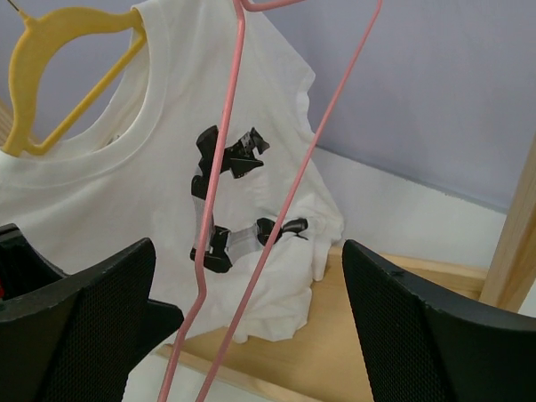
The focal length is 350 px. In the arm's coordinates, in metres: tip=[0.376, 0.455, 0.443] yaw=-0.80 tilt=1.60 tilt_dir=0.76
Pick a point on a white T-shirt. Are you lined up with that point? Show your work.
White T-shirt: pixel (145, 171)
Spot straight below the gripper: below the picture
Offset right in the picture ≈ -0.146 m
Offset up in the picture ≈ 0.183 m
Picture right, in the arm's axes = (cos(yaw), sin(yaw)) = (cos(-0.80), sin(-0.80)) = (0.697, -0.717)
Picture up, in the arm's axes = (-sin(yaw), cos(yaw)) = (0.717, 0.697)
Move = offset right * picture right + offset up * picture up = -0.146 * (0.697, -0.717) + 0.183 * (0.717, 0.697) = (0.029, 0.232) m
Goal = tip + move = (0.376, 0.455) + (0.029, 0.232) = (0.405, 0.687) m
Distance to move = sqrt(0.029^2 + 0.232^2) = 0.234 m
Lined up (within 0.02 m)? 0.234 >= 0.02, so no
